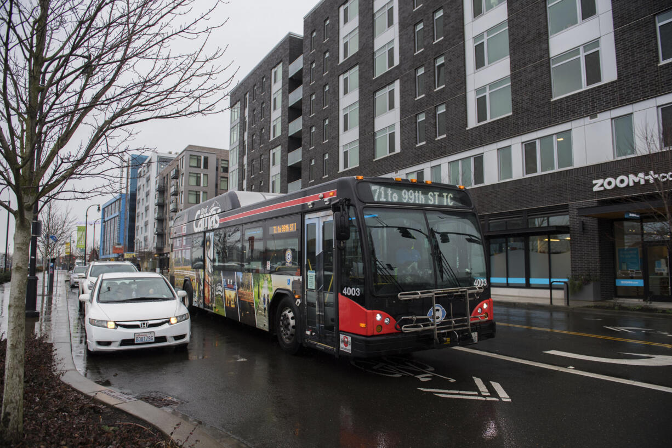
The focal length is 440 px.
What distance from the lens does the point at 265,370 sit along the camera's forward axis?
279 inches

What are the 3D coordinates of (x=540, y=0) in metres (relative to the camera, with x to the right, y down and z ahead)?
(9.26, -10.12, 20.17)

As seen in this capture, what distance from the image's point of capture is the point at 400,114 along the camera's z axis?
27641mm

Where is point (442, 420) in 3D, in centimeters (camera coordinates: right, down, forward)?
(115, 213, 483)

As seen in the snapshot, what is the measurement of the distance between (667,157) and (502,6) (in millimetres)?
11482

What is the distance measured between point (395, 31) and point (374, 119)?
5652 millimetres

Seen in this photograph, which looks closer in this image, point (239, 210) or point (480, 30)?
point (239, 210)

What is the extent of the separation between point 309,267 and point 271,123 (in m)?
39.3

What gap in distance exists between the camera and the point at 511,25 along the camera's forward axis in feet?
70.4

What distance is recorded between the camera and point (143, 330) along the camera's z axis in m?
7.82

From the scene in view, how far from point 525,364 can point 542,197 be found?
1437 cm

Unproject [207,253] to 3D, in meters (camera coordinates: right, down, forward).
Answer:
(-3.63, 0.82, 12.57)

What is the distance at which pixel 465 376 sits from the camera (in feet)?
21.7

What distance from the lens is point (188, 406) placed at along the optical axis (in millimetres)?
5422

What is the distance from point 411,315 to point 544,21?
1915 centimetres

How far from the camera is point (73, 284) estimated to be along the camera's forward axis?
90.8 ft

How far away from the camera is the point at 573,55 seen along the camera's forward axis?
62.1ft

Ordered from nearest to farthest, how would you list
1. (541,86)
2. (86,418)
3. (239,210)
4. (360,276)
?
(86,418)
(360,276)
(239,210)
(541,86)

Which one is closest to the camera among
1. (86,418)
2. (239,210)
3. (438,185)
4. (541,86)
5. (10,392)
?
(10,392)

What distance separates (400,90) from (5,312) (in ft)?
74.8

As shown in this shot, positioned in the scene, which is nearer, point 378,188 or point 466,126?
point 378,188

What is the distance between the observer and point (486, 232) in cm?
2180

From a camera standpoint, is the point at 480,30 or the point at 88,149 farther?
the point at 480,30
